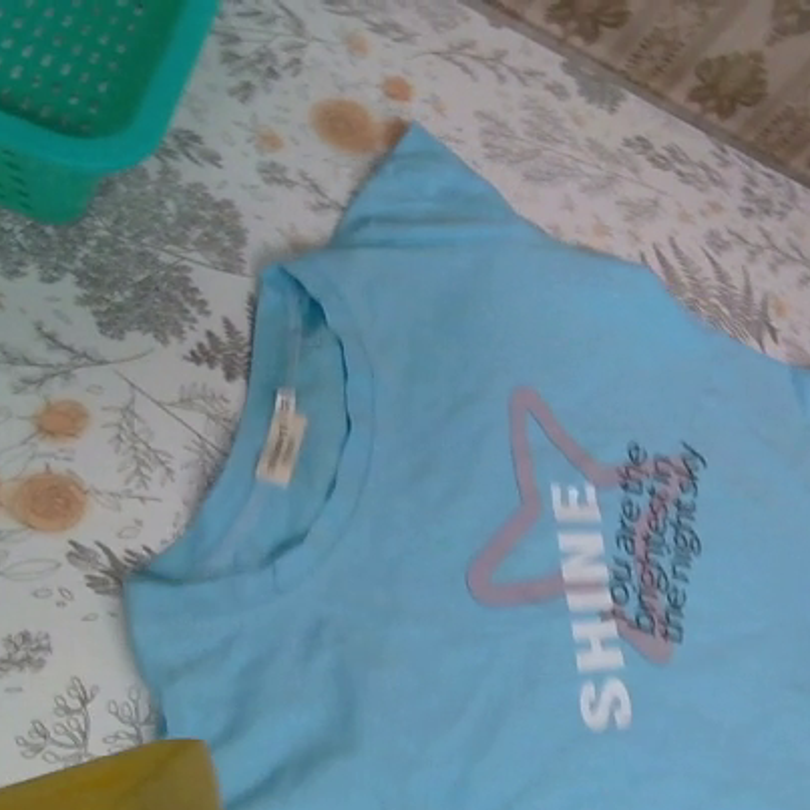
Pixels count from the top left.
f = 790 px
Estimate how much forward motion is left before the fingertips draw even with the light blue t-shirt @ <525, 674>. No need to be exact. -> Looking down the gripper's axis, the fingertips are behind the light blue t-shirt @ <525, 674> by 11in.
